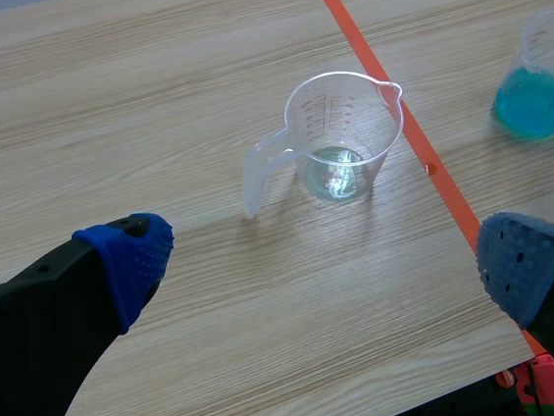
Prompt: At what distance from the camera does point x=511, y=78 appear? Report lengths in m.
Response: Approx. 0.355 m

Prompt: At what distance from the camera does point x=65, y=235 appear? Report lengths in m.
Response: Approx. 0.367 m

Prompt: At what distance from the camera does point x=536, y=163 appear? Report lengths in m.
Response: Approx. 0.368 m

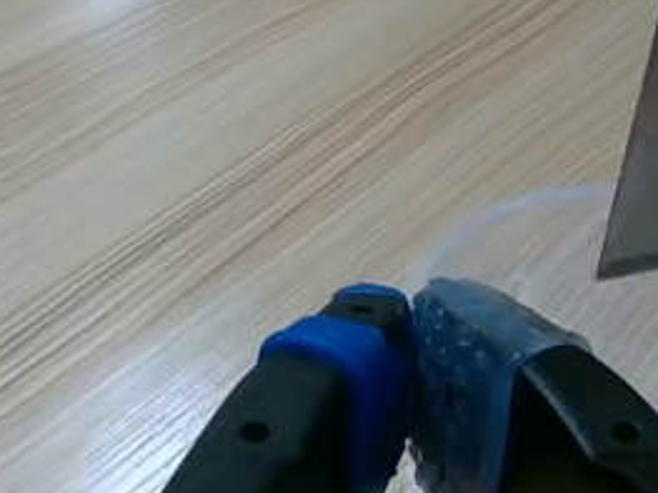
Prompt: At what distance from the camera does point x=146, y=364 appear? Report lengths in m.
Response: Approx. 0.289 m

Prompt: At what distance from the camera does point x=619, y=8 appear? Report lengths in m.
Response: Approx. 0.433 m

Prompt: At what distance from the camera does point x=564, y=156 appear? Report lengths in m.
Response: Approx. 0.356 m

